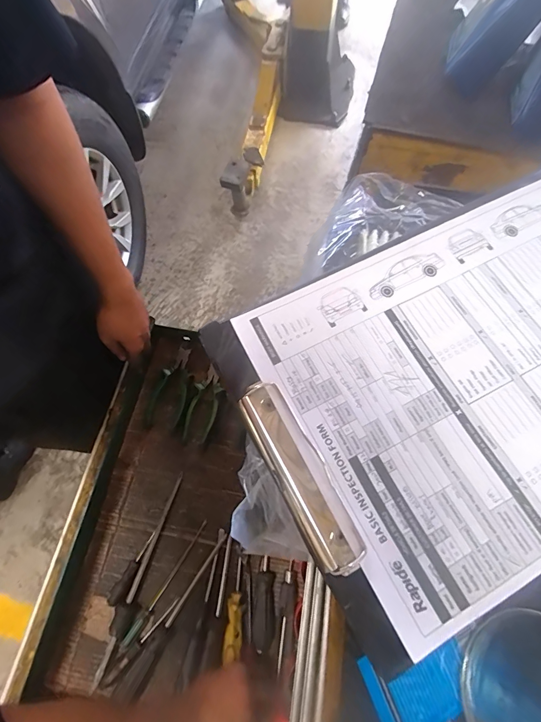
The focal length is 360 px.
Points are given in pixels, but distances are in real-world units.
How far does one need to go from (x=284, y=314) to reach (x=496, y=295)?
152 mm

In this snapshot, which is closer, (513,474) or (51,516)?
(513,474)

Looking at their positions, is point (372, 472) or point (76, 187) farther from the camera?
point (76, 187)

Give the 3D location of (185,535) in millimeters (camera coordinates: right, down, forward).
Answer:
(-137, 281, 583)

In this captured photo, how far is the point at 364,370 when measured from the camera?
235 mm

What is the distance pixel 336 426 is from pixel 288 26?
226.5 centimetres

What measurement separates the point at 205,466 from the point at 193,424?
79mm

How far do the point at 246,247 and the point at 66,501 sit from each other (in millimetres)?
1205

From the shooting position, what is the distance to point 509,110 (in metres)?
0.507

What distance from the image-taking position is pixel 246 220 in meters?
1.685

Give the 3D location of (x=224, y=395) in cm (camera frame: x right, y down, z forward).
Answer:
(-8.4, 6.3, 65.9)

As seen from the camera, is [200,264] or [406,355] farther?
[200,264]

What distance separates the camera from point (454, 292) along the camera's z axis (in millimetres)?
257

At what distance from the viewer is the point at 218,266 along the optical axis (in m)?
1.573

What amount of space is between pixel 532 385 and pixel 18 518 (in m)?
1.469

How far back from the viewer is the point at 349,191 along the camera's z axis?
0.317m

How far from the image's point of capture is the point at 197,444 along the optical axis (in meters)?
0.645

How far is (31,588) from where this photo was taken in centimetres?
113.8

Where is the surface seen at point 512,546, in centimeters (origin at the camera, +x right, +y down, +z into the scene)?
(13.4, 10.2, 20.0)

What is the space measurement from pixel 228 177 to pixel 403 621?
1.545 metres

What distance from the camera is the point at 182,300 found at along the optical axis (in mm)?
1540

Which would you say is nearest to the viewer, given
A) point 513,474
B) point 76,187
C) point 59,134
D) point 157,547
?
point 513,474

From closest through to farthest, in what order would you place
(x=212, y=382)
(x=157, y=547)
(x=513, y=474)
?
(x=513, y=474) < (x=157, y=547) < (x=212, y=382)
